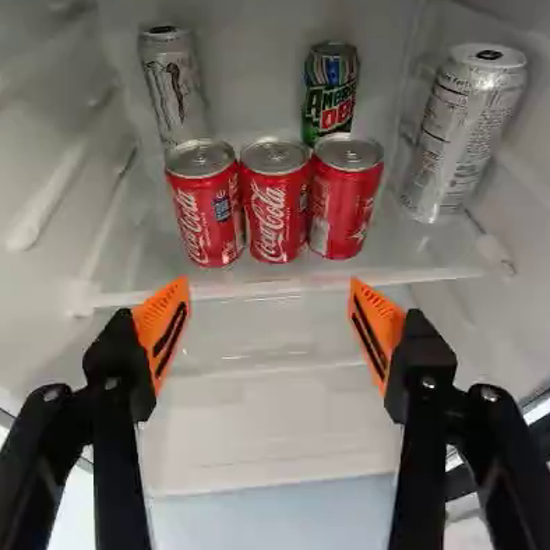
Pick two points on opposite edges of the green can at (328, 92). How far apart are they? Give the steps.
True size ≈ 5.8 cm
Edges: (306, 92), (355, 94)
Size in the image = √((355 - 306)² + (94 - 92)²) = 49 px
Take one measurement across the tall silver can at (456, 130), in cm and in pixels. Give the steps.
True size ≈ 6.5 cm
Edges: (423, 116), (496, 147)
Size in the image = √((496 - 423)² + (147 - 116)²) = 79 px
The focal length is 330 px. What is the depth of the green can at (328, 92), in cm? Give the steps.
Depth = focal length · true size / size in the image = 330 · 5.8 / 49 = 39.1 cm
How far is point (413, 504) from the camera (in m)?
0.084
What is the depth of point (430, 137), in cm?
29.5
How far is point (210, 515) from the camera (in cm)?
47.7
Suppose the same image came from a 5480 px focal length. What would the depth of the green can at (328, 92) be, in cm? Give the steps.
Depth = focal length · true size / size in the image = 5480 · 5.8 / 49 = 648.7 cm
